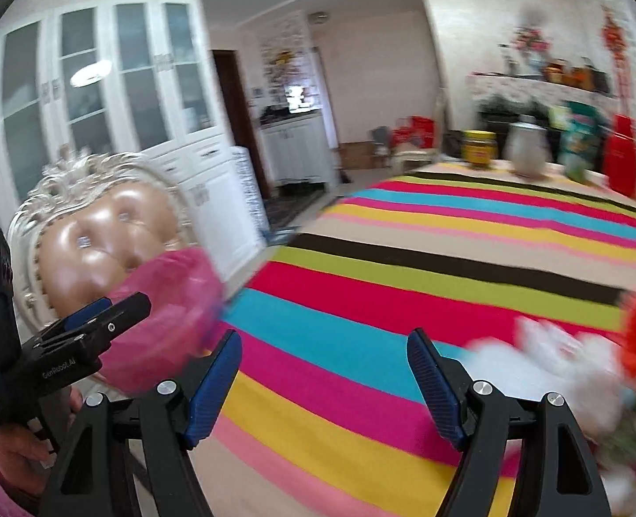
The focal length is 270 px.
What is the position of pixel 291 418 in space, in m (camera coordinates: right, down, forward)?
(-0.022, 0.127, 0.190)

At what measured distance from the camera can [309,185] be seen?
11.112 feet

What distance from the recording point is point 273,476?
0.147 m

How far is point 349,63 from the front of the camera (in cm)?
325.9

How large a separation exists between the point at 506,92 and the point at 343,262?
2.364 metres

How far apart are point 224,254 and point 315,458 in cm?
188.8

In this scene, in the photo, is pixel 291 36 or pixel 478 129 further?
pixel 291 36

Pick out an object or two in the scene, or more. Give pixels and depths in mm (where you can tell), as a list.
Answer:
- striped tablecloth (367,308): 287 mm
- metal pot (527,149): 501 mm
- pink bag-lined bin (177,299)
- tan padded chair (102,237): 438 mm
- red box (423,130): 2414 mm
- yellow jar (478,148): 627 mm

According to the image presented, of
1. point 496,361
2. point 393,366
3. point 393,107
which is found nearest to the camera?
point 496,361

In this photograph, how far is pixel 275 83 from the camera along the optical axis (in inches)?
121.14

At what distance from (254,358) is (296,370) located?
4.9 centimetres

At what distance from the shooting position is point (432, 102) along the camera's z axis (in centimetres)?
302.2

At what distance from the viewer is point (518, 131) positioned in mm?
515

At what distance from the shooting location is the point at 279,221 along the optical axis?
109.02 inches

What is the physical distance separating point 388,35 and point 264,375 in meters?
4.192

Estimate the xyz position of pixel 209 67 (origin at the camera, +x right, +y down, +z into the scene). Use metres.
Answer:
(-0.803, -1.402, 1.512)

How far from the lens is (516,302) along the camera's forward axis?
23.3 cm

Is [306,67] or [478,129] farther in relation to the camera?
[306,67]
